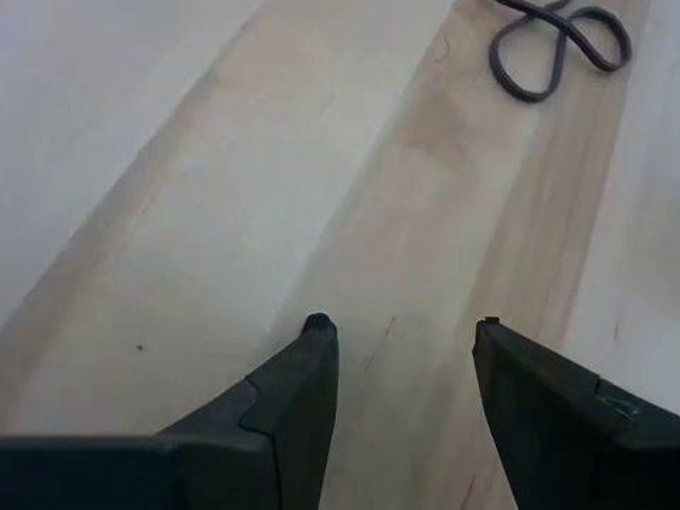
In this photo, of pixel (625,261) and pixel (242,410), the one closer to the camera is pixel (242,410).
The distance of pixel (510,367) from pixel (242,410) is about 49 mm.
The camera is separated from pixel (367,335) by 115 mm.
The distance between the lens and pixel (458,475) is 115 mm.
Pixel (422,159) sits 132 mm from the camera.
